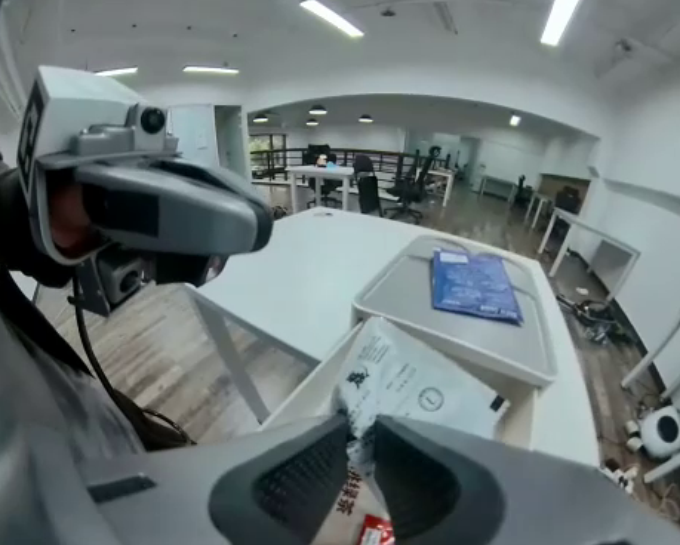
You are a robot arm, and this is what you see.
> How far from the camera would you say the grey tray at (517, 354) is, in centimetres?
Somewhere near 14.3 cm.
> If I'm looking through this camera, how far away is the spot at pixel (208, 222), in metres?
Estimated at 0.088 m.
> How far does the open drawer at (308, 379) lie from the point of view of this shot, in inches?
I'd say 5.9 in.
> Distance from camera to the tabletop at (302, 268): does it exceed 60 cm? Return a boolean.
False
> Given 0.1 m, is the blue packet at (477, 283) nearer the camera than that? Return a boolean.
False
